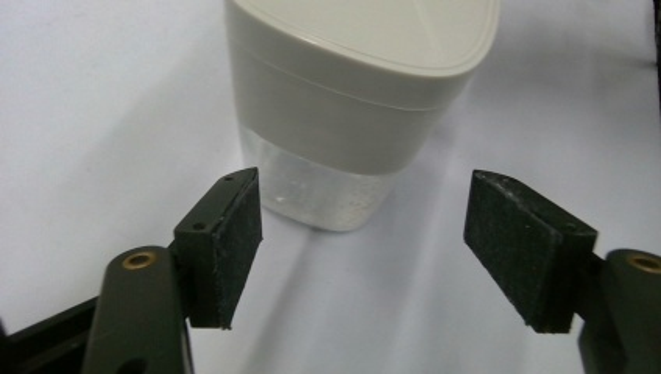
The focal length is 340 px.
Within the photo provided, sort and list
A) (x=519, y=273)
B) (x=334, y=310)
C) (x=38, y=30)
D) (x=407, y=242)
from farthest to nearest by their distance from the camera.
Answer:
(x=38, y=30)
(x=407, y=242)
(x=334, y=310)
(x=519, y=273)

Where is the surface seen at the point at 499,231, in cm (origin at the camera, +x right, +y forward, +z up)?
(4.6, 9.2, -1.2)

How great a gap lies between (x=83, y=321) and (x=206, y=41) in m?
0.206

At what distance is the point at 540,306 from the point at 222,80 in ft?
0.660

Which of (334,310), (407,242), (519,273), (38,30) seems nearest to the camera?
(519,273)

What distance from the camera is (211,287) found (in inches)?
2.83

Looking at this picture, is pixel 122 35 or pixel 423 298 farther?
pixel 122 35

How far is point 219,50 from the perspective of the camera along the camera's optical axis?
22.2 centimetres

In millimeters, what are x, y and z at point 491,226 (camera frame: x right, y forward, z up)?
(46, 96, -11)

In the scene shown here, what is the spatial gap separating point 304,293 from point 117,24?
21.0 centimetres

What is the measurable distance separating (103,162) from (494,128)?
236 mm

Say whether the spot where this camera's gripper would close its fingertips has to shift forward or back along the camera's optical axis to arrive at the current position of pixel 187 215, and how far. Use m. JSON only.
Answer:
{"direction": "back", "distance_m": 0.035}

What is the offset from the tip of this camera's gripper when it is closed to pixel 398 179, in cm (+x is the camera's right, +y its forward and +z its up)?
(2.9, 8.5, 0.6)

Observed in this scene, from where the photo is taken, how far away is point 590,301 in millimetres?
69

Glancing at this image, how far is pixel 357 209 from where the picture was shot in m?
0.170

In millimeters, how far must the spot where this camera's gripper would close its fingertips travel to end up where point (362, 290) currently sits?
73

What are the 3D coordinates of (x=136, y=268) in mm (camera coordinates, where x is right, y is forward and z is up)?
(-39, 67, -16)

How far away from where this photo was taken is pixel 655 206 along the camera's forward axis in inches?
8.70

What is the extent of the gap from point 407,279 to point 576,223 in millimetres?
106

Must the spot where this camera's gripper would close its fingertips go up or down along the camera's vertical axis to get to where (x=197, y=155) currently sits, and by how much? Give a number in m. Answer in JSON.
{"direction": "up", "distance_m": 0.020}

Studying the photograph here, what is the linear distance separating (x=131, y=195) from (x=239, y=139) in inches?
2.45

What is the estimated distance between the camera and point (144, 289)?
0.200 ft

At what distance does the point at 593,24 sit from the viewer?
297 mm

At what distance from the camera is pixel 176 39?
0.724ft

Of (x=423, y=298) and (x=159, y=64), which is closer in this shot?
(x=423, y=298)

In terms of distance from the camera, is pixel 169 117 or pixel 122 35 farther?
pixel 122 35

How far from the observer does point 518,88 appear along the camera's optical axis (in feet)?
0.814
